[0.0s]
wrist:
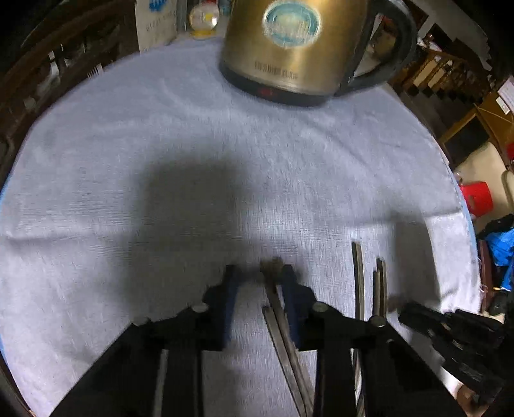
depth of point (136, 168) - 13 cm.
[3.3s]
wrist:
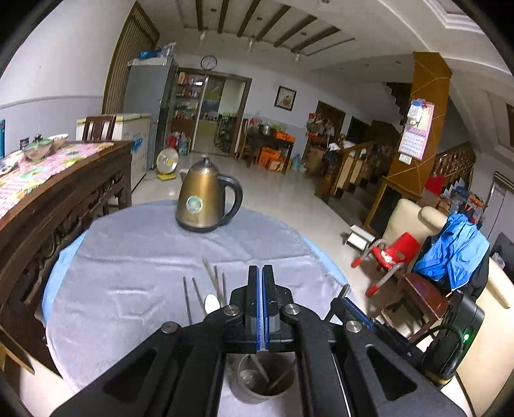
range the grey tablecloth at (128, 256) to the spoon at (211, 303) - 26 cm.
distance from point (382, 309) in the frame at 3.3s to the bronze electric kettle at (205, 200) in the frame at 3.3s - 131 cm.
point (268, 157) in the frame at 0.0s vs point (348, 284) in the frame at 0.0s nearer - Point (348, 284) in the frame at 0.0s.
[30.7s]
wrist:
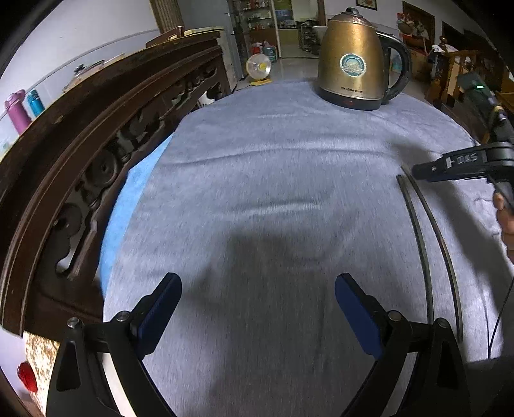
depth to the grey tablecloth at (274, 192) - 22 cm.
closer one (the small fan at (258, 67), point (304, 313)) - Point (304, 313).
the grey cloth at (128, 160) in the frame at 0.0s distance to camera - 13 cm.
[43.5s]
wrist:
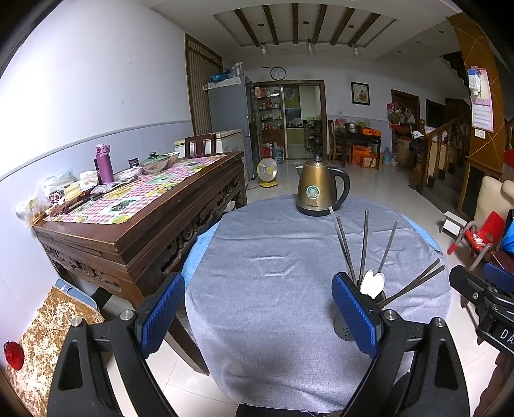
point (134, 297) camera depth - 40 cm.
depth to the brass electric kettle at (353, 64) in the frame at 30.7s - 25 cm.
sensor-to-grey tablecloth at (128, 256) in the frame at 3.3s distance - 44 cm.
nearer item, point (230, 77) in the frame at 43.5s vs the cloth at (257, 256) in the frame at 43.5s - The cloth at (257, 256) in the frame at 43.5s.
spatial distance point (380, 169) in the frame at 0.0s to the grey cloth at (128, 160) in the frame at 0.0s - 25 cm.
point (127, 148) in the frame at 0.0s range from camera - 14 cm.
